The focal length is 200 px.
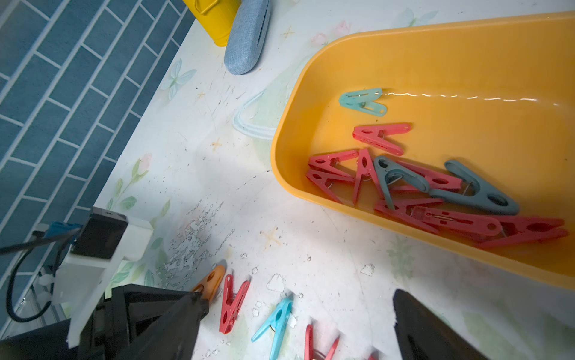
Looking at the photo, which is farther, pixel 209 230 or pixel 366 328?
pixel 209 230

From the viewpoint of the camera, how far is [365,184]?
218 millimetres

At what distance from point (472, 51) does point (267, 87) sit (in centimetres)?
25.7

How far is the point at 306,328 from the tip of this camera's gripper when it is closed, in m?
0.126

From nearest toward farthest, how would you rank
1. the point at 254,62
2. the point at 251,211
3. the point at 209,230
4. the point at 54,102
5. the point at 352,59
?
the point at 352,59
the point at 251,211
the point at 209,230
the point at 254,62
the point at 54,102

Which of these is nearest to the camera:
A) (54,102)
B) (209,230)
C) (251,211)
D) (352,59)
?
(352,59)

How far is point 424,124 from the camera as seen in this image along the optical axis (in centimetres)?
21.2

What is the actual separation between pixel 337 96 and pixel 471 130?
5.59 inches

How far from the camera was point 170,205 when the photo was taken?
0.347 metres

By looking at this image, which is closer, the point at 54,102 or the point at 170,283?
the point at 170,283

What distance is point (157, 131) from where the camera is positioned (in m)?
0.441

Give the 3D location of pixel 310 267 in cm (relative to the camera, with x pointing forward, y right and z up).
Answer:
(21.9, 2.2, -8.1)

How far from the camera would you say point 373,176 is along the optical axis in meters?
0.207

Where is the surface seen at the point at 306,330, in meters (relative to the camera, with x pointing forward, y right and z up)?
(0.200, 0.016, -0.132)

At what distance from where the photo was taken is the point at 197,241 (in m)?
0.296

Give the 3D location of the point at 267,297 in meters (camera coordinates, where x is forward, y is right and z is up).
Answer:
(0.227, -0.025, -0.116)

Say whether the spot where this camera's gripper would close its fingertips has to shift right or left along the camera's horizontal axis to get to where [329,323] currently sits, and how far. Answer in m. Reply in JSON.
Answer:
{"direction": "right", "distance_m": 0.037}

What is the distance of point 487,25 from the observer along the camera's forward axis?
5.98 inches

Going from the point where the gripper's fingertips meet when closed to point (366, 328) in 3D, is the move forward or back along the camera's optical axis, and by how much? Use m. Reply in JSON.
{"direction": "forward", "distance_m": 0.086}

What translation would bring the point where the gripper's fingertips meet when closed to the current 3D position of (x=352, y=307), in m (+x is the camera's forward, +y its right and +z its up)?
(0.096, 0.058, -0.056)

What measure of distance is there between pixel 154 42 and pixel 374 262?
0.691 m

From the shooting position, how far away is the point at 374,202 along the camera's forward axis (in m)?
0.208

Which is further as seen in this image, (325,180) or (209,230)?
(209,230)

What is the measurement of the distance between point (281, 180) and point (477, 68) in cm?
19.8

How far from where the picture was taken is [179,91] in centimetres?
45.5

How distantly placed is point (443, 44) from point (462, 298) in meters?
0.198

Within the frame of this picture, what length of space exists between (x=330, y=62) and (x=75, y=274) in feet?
0.951
